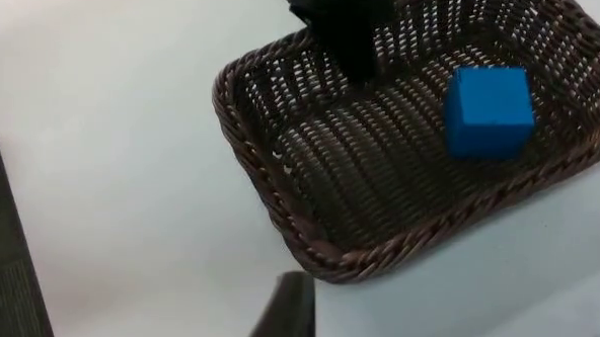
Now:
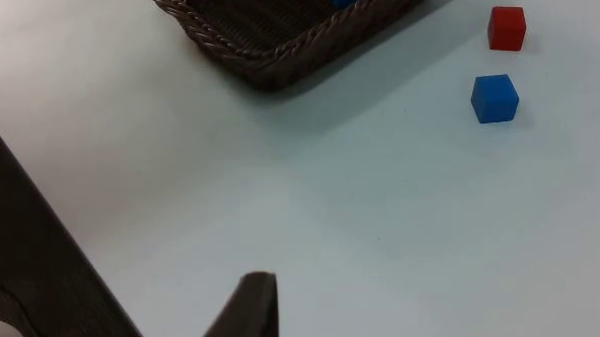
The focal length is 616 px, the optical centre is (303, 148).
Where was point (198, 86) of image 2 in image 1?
[260, 235]
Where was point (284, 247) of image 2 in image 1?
out of view
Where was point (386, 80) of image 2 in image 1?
[495, 279]
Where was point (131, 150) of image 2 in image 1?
[164, 321]
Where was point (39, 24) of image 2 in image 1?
[97, 99]
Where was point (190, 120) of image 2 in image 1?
[240, 290]
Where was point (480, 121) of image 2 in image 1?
out of view
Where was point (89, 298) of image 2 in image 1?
hidden
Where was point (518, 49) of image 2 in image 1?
out of view
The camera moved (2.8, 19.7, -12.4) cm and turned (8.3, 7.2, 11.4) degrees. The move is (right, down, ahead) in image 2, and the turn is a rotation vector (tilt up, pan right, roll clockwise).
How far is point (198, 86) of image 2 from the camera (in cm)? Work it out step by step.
Same point in image 1: (260, 235)
Lens distortion: small
Without the rotation = (260, 235) rotated by (-8.3, -7.2, -11.4) degrees = (207, 345)
Shift in y = 345 - 86 = 259 px
Pixels from centre = 345 - 148 = 197 px
Depth = (focal length * move down - pixels from centre * move ahead) / shift = (616 * 19.7 - 197 * (-12.4)) / 259 = (12135.2 - (-2442.8)) / 259 = 14578 / 259 = 56.3 cm
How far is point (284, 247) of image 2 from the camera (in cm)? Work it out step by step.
Same point in image 1: out of view, so can't triangulate
Depth by eye ~ 44.8 cm
